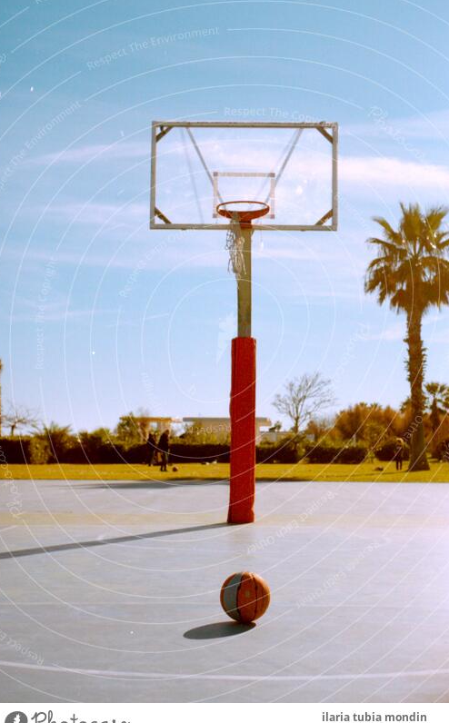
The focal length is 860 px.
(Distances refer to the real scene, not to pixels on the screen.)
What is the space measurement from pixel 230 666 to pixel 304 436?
134 feet

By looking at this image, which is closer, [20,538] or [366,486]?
[20,538]

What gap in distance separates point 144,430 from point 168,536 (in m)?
37.4

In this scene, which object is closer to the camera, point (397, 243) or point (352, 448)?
point (397, 243)

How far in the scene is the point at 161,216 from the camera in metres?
16.6

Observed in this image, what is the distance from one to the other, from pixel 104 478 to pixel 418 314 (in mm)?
13985

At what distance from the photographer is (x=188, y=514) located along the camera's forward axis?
17.8 metres

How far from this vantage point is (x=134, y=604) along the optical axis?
27.5 feet

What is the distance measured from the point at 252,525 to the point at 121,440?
32208 mm

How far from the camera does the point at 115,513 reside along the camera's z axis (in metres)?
18.0

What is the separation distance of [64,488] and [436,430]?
22.6 metres

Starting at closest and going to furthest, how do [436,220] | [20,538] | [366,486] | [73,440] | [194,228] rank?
[20,538]
[194,228]
[366,486]
[436,220]
[73,440]

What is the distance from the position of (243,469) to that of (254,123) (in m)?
6.35

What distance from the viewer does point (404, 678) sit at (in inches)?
228

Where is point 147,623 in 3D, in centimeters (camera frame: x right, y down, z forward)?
(-67, 229, 748)

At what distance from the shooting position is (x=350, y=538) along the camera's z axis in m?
13.9

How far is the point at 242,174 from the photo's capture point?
1708 centimetres

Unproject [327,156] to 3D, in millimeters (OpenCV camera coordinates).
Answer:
(1980, -3934, 16452)

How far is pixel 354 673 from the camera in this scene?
590cm

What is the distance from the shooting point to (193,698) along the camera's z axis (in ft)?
17.3

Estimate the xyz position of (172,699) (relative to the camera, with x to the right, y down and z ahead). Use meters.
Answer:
(-0.32, 2.08, 5.25)

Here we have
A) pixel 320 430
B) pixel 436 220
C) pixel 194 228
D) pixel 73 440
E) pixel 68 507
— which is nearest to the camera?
pixel 194 228

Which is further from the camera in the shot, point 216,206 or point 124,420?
point 124,420
